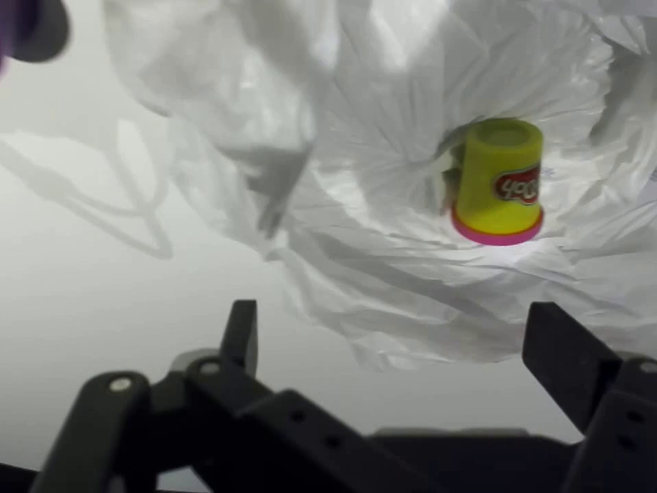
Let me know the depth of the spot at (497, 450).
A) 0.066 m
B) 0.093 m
B
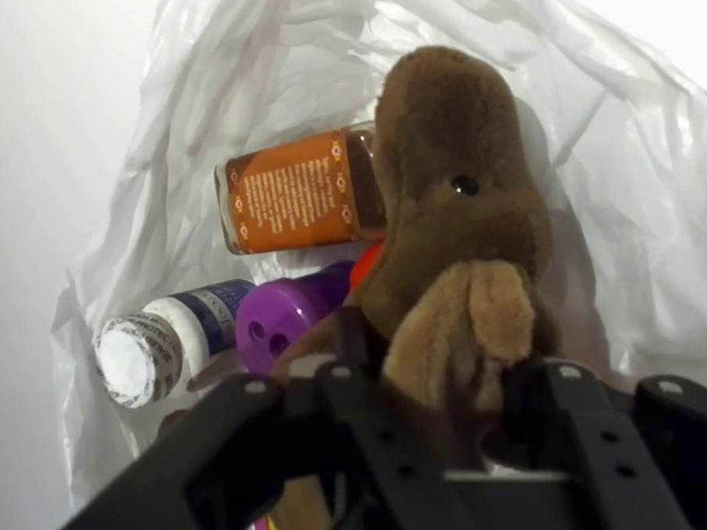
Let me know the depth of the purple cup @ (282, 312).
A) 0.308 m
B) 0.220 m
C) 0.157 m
B
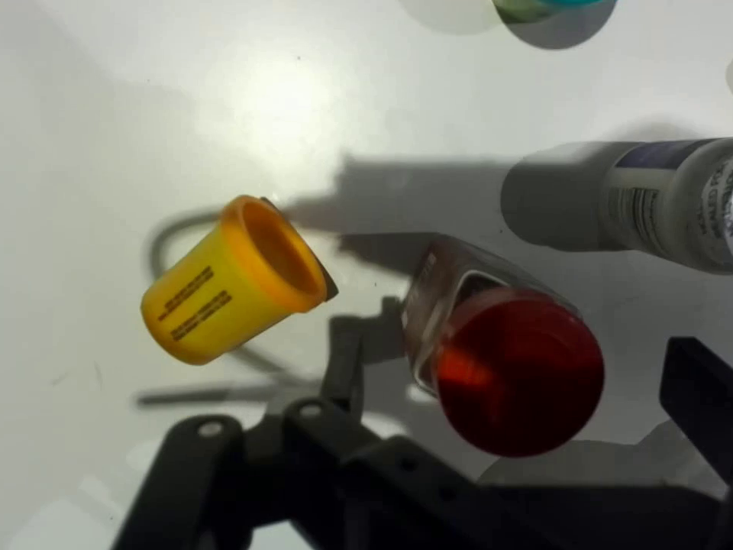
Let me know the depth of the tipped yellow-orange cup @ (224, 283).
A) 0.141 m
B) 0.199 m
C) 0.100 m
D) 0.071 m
B
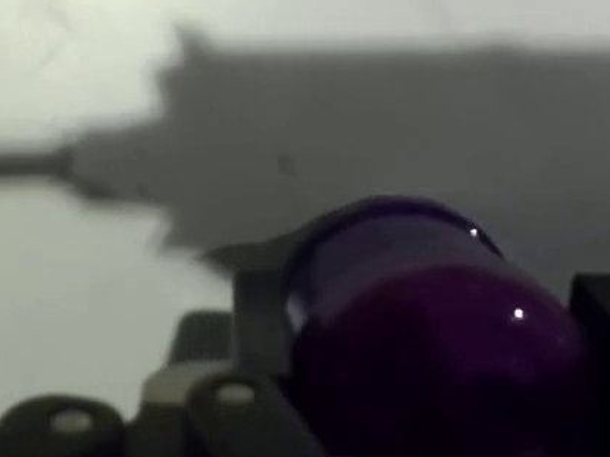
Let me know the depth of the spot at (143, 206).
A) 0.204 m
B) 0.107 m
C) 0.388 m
A
